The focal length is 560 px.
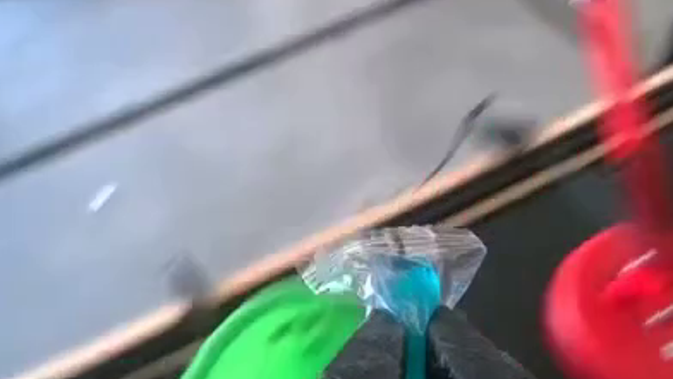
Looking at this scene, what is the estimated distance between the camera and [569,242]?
465 mm

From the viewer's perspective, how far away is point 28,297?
5.110 feet

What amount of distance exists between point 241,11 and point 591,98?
4.302 ft

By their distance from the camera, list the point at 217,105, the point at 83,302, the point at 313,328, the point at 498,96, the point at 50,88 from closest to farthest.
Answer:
1. the point at 313,328
2. the point at 83,302
3. the point at 498,96
4. the point at 217,105
5. the point at 50,88

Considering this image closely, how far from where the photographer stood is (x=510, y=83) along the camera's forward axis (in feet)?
5.82

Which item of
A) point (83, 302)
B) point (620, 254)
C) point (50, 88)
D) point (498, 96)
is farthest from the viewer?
point (50, 88)

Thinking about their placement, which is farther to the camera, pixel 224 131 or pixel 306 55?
pixel 306 55

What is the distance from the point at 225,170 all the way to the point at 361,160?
1.367 feet

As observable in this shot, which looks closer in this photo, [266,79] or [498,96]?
[498,96]

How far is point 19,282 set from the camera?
5.231ft

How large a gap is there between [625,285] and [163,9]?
2.23 metres

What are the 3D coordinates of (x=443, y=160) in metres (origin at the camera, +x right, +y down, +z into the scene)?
(0.310, -0.082, 1.602)

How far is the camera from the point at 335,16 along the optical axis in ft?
6.89

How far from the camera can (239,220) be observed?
1.61 meters

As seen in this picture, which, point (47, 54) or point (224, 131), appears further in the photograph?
point (47, 54)

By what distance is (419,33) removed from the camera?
6.483ft

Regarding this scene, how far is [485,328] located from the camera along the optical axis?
43.1cm

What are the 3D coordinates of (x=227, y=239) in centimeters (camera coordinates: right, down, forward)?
(-30.6, 14.2, 157.6)

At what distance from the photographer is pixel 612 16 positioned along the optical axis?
0.34 m

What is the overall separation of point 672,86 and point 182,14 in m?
2.01

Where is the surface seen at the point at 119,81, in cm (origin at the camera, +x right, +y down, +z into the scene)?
(-77.1, -38.1, 204.7)

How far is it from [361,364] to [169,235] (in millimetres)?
1614

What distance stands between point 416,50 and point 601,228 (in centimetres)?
154.2
